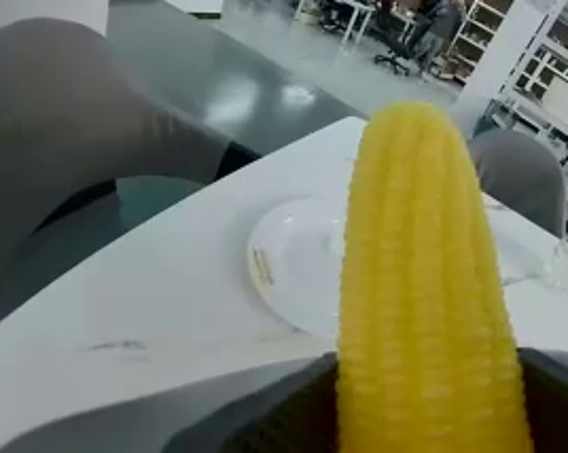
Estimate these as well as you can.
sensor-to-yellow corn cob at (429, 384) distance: 74 millimetres
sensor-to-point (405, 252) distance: 86 millimetres
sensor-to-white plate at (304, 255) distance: 294 millimetres
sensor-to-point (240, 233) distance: 303 millimetres
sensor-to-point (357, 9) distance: 4499 millimetres
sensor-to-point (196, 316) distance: 241 millimetres
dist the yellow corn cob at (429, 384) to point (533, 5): 2177 millimetres
